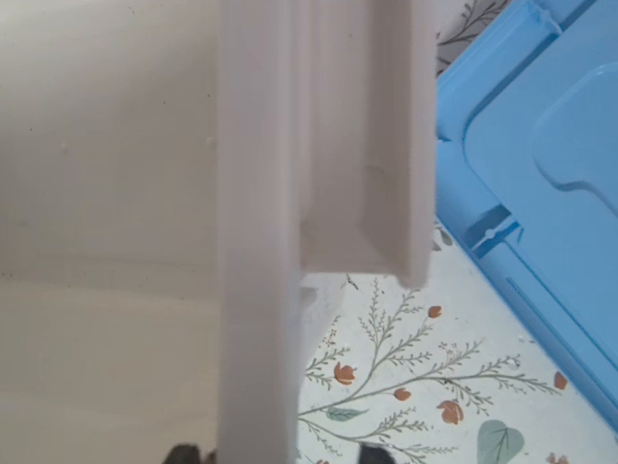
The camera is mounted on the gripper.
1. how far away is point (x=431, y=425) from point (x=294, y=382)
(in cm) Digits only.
19.3
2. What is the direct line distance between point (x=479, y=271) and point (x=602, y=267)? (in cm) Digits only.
5.1
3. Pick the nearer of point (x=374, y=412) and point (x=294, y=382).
point (x=294, y=382)
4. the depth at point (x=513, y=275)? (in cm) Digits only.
22.7
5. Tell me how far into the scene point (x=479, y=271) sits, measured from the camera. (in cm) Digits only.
22.8
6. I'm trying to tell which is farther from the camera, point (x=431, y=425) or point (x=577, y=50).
point (x=431, y=425)
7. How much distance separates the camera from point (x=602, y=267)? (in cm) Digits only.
21.5
